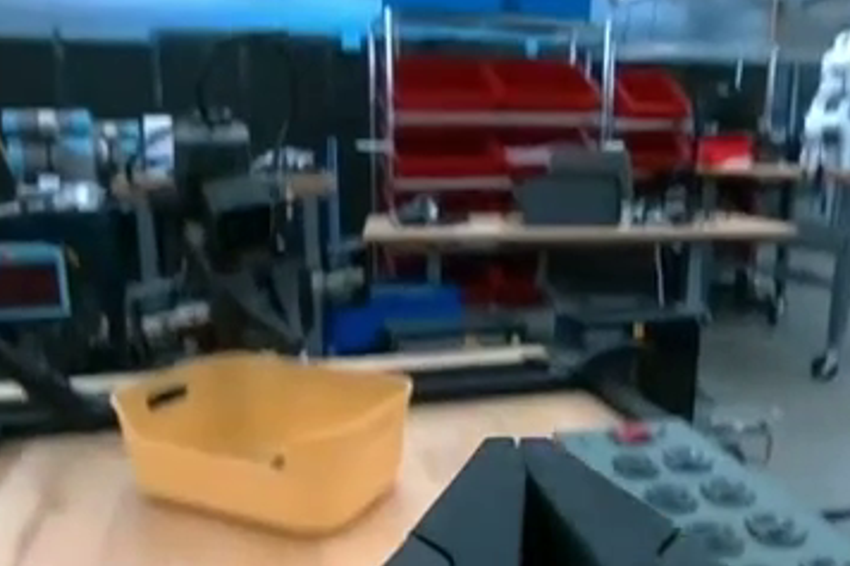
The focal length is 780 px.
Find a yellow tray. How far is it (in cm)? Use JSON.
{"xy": [294, 478], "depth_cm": 50.9}
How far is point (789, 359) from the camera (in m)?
3.810
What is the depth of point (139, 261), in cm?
255.0
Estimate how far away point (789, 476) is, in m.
2.523
